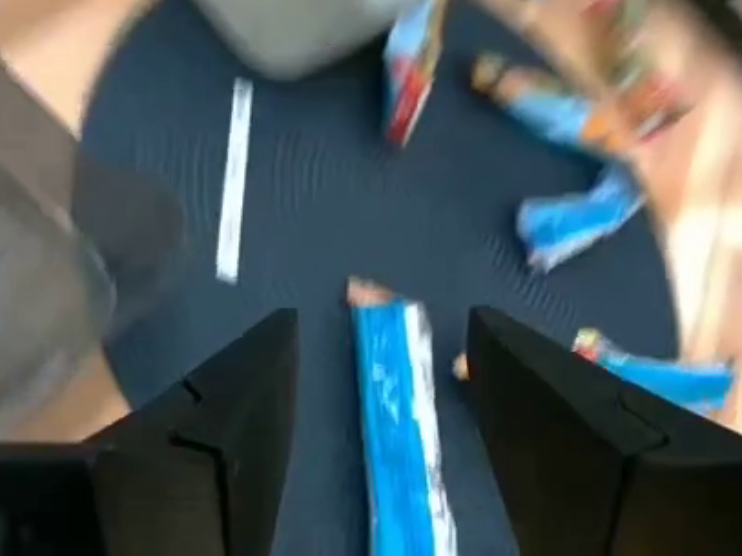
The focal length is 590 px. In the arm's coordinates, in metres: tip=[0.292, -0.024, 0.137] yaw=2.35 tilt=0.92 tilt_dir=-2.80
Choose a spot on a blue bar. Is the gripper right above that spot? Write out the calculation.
Blue bar: at (394, 411)
Spot straight below the gripper: (177, 430)
Gap right in the picture ≈ 0.086 m
Gap up in the picture ≈ 0.012 m
Picture right, in the arm's axes = (cos(yaw), sin(yaw)) = (cos(2.35), sin(2.35)) = (-0.703, 0.711)
Picture up, in the arm's axes = (-sin(yaw), cos(yaw)) = (-0.711, -0.703)
Move = gap right × picture right + gap up × picture up = 0.086 × (-0.703, 0.711) + 0.012 × (-0.711, -0.703) = (-0.069, 0.053) m
Goal = tip + move = (0.292, -0.024) + (-0.069, 0.053) = (0.223, 0.029) m
Distance to move = √((-0.069)² + 0.053²) = 0.087 m
Lined up (within 0.02 m)? 0.087 ≥ 0.02, so no
